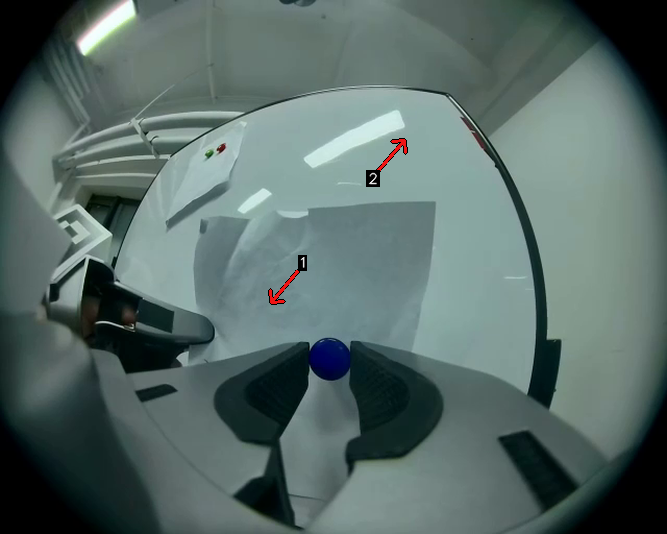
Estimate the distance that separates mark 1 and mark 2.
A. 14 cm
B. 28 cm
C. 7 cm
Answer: B. 28 cm
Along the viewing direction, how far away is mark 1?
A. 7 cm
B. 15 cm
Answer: B. 15 cm
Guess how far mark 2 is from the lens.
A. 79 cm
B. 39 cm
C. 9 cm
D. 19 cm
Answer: D. 19 cm
